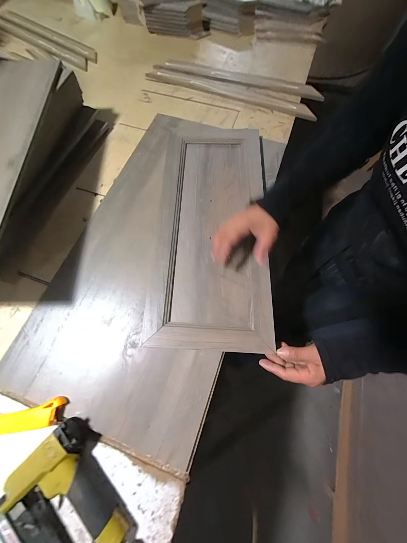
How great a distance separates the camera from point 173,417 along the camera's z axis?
13.16 inches

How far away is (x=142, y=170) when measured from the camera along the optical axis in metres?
0.514

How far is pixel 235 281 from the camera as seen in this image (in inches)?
15.88

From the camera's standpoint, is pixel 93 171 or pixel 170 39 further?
pixel 170 39

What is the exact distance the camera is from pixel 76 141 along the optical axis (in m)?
0.501

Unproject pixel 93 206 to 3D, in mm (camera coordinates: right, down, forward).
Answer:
(-259, -152, 478)

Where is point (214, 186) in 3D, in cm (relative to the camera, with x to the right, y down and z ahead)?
(2.7, -19.9, 47.5)

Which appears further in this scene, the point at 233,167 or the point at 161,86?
the point at 161,86

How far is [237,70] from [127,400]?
37.60 inches

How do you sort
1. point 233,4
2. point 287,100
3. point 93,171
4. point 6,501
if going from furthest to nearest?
point 233,4 → point 287,100 → point 93,171 → point 6,501

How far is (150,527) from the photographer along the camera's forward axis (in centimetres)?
29.3

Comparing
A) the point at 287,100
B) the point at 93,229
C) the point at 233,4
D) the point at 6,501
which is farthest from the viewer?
the point at 233,4

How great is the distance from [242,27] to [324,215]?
75.6cm

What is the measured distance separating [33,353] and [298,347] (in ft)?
1.521

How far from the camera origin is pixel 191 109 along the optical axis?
59.2 centimetres

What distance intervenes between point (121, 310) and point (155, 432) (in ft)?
0.694

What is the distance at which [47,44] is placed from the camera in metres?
0.664

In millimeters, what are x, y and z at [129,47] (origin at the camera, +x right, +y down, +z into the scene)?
(-259, -778, 706)

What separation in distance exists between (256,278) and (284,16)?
1034 millimetres

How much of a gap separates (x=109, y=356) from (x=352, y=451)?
92.2cm

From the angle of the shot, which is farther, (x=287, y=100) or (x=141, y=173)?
(x=287, y=100)

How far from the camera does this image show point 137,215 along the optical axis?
1.520 ft

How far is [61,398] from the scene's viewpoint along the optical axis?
341 mm
